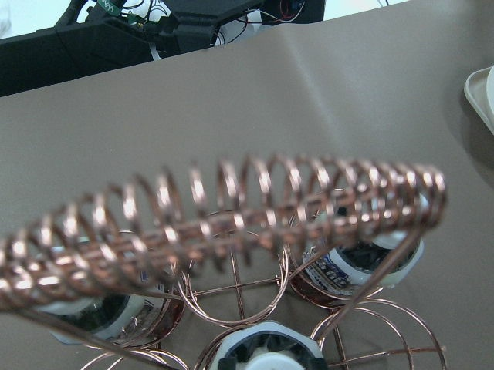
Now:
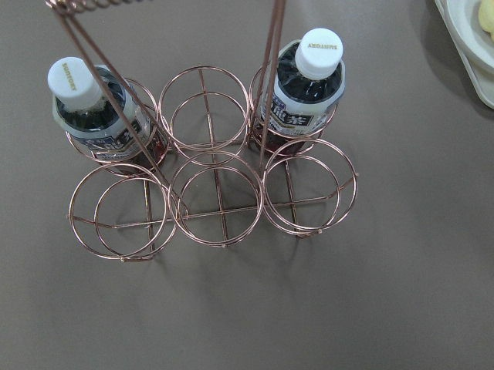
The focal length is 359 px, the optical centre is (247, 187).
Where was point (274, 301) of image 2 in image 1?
out of view
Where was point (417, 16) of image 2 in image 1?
[454, 122]
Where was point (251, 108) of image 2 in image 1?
[291, 260]
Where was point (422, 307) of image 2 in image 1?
out of view
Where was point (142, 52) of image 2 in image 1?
[154, 182]
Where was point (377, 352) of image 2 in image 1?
out of view
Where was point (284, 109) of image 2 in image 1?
[344, 278]
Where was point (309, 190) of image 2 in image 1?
[363, 341]
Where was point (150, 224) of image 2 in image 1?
out of view
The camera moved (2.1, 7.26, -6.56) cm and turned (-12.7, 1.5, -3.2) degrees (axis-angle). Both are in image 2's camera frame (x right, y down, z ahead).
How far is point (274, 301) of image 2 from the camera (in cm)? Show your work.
Match in image 1: out of view, so can't triangulate
Depth by eye ≈ 41.6 cm
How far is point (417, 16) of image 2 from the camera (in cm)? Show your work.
Match in image 1: (454, 122)
Lens distortion: small
With the camera's turn undone = (454, 122) rotated by (12.7, -1.5, 3.2) degrees = (460, 49)
Parallax in x = 460 - 417 = 43 px
Pixels from centre = 460 - 247 = 213 px
Depth = (focal length × move right - pixels from centre × move ahead) / parallax = (359 × 2.1 - 213 × (-6.56)) / 43 = (753.9 - (-1397.28)) / 43 = 2151.18 / 43 = 50.0 cm
